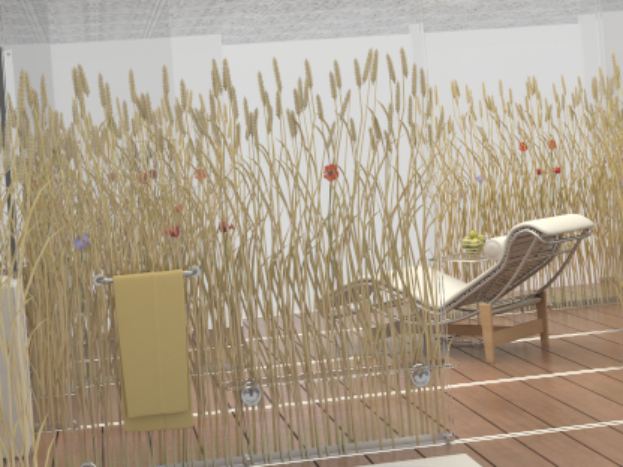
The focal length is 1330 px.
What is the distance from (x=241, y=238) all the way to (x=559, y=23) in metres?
4.84

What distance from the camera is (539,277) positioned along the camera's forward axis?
383 inches

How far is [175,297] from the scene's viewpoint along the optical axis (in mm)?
5478

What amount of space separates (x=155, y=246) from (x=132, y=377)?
0.54 metres

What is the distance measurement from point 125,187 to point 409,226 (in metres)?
1.22

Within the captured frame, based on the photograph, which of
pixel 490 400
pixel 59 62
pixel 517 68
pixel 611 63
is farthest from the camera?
pixel 517 68

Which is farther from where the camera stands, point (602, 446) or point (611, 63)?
point (611, 63)

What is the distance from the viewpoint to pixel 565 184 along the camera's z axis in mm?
9730

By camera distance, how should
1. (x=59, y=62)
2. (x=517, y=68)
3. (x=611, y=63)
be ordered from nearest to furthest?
(x=59, y=62), (x=611, y=63), (x=517, y=68)

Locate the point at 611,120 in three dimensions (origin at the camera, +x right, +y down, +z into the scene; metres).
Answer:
(1.63, -0.61, 7.14)

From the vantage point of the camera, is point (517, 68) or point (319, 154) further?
point (517, 68)

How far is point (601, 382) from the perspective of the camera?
689 centimetres

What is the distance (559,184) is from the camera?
31.9 feet

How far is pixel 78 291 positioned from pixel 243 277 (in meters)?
0.68

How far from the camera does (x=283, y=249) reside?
5623 mm

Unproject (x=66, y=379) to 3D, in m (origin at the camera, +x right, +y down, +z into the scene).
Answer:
(-1.00, 0.59, 5.51)

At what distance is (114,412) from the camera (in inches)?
218

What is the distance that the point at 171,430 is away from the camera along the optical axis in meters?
5.59

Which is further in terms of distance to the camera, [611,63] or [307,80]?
[611,63]

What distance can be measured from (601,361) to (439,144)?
2571 millimetres

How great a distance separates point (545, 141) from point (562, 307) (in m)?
1.23

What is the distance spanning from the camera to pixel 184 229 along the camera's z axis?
555 cm

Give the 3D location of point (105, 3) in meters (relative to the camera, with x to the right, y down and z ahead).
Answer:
(-0.85, -0.95, 5.45)
